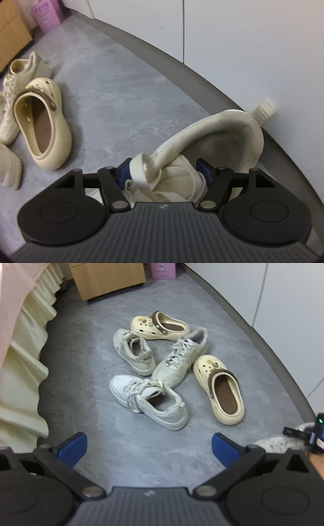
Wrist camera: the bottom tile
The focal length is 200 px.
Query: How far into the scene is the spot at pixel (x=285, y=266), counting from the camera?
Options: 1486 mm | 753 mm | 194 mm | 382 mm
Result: 382 mm
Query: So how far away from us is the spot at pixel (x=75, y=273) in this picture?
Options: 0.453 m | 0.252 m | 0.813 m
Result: 0.813 m
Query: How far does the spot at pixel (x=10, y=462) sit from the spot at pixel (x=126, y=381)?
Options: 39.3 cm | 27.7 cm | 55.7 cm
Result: 55.7 cm
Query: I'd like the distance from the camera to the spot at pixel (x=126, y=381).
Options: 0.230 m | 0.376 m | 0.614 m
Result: 0.614 m
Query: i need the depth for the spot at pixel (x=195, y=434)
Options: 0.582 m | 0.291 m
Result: 0.582 m
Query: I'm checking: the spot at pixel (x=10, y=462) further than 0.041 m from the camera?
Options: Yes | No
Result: Yes
